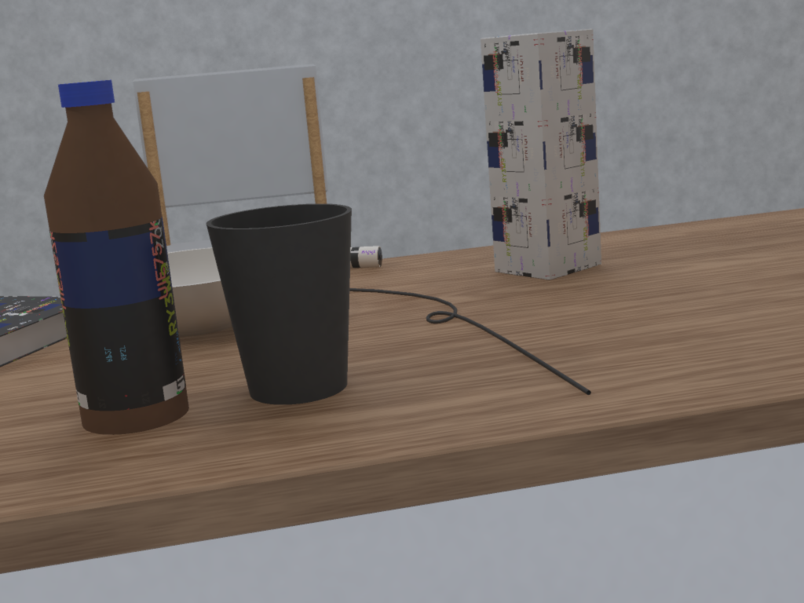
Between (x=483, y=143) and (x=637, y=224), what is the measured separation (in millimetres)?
710

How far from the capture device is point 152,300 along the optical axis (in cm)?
59.6

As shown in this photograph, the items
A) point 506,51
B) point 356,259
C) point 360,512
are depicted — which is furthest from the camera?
point 356,259

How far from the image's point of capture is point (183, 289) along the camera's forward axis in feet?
2.488

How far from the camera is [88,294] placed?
58.2cm

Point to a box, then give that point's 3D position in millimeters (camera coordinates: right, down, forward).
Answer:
(542,152), at (121, -128, 869)

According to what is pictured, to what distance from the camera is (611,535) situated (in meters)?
1.794

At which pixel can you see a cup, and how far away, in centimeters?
(287,297), 60.4 centimeters

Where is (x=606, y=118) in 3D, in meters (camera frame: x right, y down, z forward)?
(0.796, -0.710, 3.944)

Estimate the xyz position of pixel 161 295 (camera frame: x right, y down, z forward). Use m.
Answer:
(-0.143, -0.004, 0.602)

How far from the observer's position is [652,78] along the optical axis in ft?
12.888

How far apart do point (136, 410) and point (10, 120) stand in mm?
3429

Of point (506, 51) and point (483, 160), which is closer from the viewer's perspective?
point (506, 51)

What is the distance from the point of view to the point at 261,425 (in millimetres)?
596

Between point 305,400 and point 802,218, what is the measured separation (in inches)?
26.63

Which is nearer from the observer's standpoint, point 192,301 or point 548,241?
point 192,301

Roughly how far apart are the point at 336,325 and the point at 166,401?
0.368ft

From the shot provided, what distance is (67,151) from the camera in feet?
1.893

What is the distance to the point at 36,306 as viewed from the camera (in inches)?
33.74
